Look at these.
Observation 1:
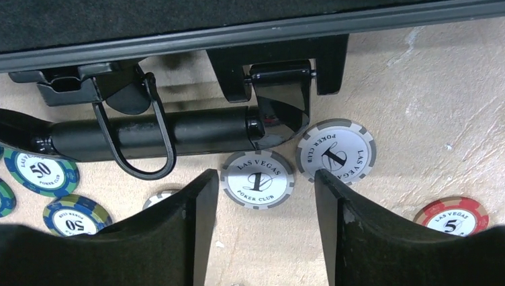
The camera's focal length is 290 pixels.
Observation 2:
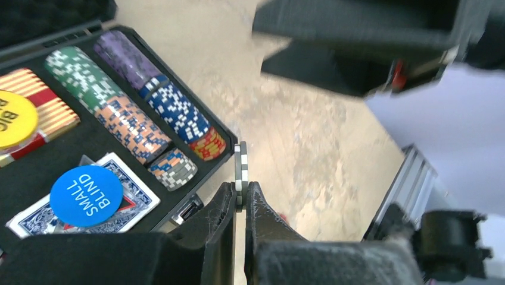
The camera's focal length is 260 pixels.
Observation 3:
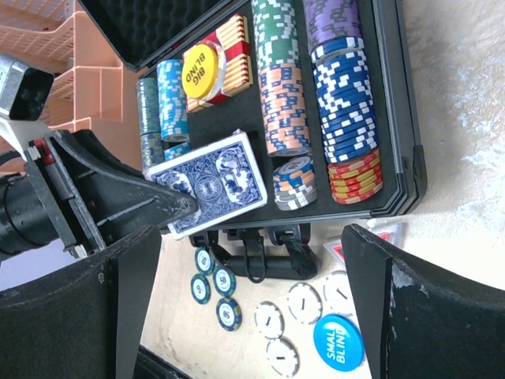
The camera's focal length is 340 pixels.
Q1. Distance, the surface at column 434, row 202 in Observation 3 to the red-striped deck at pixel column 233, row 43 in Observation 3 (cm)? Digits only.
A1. 21.6

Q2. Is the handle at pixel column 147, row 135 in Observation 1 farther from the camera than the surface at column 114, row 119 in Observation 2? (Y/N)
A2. N

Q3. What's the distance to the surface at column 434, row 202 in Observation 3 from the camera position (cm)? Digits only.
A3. 25.2

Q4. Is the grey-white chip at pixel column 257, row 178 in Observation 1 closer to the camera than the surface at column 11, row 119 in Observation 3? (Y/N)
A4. Y

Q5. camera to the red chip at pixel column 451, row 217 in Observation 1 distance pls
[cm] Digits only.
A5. 15.5

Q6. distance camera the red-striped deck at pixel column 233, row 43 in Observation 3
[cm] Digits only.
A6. 31.2

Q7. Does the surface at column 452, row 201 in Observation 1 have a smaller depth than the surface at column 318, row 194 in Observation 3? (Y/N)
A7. Y

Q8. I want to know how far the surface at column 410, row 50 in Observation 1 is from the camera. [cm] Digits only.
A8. 11.7

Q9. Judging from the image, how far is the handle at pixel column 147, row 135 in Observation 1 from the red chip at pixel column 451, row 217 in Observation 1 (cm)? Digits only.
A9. 16.4

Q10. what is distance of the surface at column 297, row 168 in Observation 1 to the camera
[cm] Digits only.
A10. 15.4

